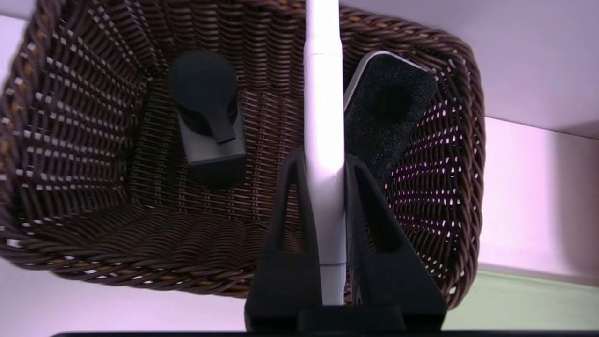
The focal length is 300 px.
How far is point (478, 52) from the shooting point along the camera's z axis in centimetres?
23.9

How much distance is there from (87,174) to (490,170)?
38.2 centimetres

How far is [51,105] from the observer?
0.188 meters

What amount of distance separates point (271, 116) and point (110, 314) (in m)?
0.220

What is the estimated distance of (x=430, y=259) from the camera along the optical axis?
0.210m

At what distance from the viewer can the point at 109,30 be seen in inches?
8.72

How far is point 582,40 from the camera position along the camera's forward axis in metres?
0.213

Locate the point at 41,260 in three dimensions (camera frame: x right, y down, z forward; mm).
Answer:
(-139, 49, 161)

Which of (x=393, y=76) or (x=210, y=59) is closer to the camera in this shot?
(x=210, y=59)

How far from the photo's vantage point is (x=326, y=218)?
0.485 ft

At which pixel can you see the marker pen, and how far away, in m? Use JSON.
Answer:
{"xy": [324, 117], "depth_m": 0.152}

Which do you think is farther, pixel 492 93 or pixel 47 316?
pixel 492 93

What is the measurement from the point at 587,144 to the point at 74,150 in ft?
1.689

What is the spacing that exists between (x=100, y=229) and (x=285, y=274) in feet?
0.535

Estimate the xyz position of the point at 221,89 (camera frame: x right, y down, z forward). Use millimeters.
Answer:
(-39, -41, 151)

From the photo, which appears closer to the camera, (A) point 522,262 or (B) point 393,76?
(B) point 393,76

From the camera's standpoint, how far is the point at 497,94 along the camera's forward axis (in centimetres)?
29.1

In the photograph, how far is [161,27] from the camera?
23.6cm
